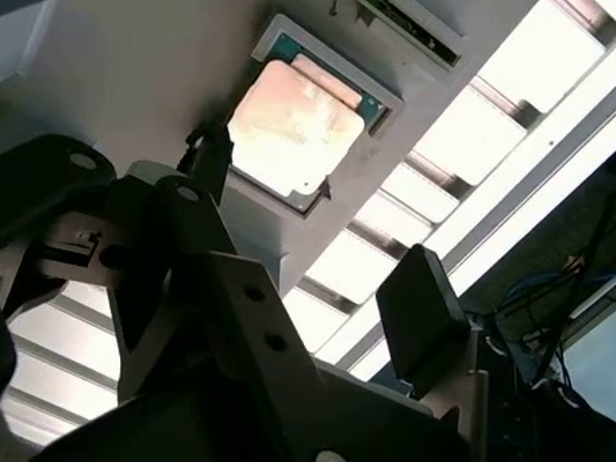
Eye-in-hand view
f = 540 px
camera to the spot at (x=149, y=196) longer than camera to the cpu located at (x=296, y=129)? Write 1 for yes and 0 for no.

0

